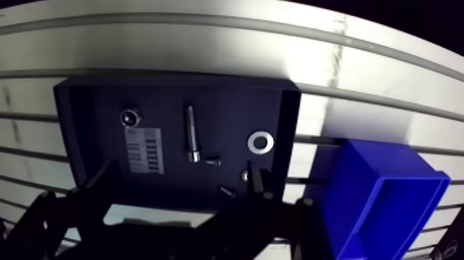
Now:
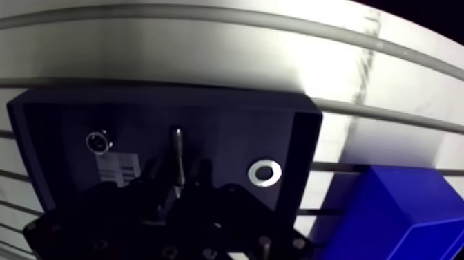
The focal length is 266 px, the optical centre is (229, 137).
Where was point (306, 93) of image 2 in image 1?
[291, 79]
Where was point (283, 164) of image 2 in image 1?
[275, 135]
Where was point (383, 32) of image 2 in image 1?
[349, 31]
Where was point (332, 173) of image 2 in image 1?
[316, 146]
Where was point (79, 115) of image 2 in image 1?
[113, 97]
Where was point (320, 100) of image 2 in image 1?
[302, 85]
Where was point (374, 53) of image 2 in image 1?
[343, 47]
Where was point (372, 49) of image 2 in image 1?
[341, 44]
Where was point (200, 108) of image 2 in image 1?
[210, 91]
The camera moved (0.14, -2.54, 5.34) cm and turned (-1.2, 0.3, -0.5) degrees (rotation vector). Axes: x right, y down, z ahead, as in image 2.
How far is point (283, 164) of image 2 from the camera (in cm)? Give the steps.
Same point in image 1: (275, 135)
Lens distortion: small
With the camera's turn undone = (275, 135) rotated by (1.2, -0.3, 0.5) degrees = (274, 130)
Parallax in y = 130 - 164 = -34 px
Pixels from centre = 130 - 137 = -7 px
Depth = (focal length · move down - pixels from centre · move ahead) / parallax = (266 · (-2.54) - (-7) · 5.34) / (-34) = (-675.64 - (-37.38)) / (-34) = -638.26 / (-34) = 18.8 cm
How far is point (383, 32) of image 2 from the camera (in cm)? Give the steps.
Same point in image 1: (349, 31)
Lens distortion: too large to triangulate
Depth ≈ 14.6 cm
